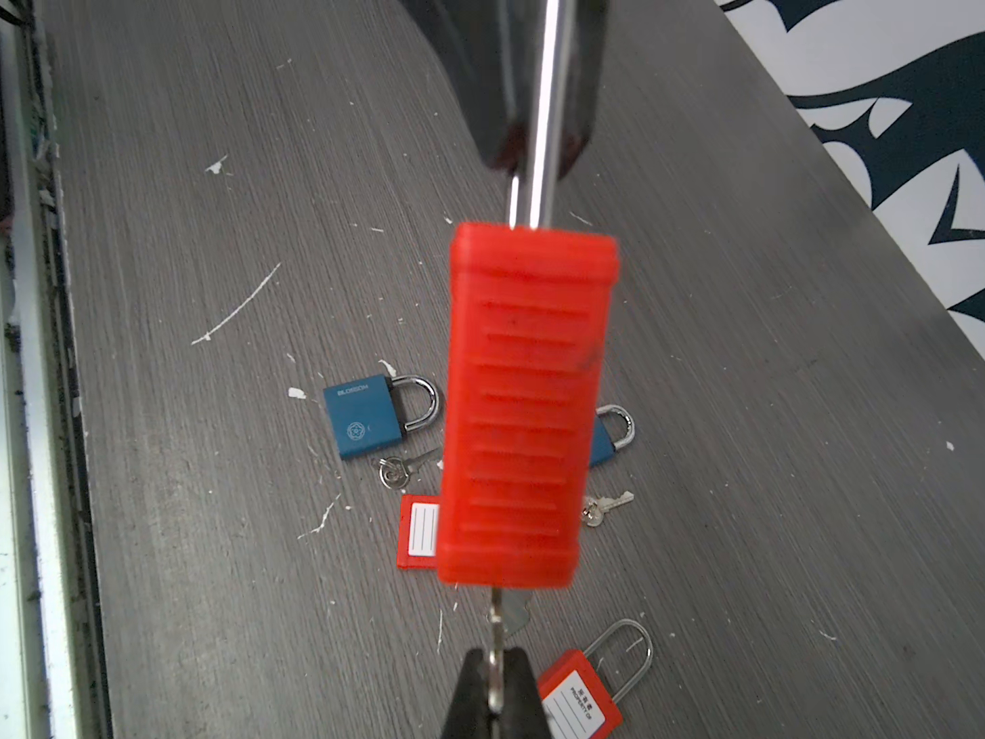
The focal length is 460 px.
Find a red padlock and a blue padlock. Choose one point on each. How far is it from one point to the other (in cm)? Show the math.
Red padlock: pixel (580, 706), depth: about 24.0 cm
Blue padlock: pixel (359, 402), depth: about 28.5 cm
Offset across the image: about 19.9 cm
Depth offset = 28.5 - 24.0 = 4.5 cm
Total distance = sqrt(offset across the image^2 + depth offset^2) = sqrt(19.9^2 + 4.5^2) = 20.4 cm
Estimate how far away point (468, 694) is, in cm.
7.8
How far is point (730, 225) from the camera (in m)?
0.434
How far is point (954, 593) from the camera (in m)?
0.333
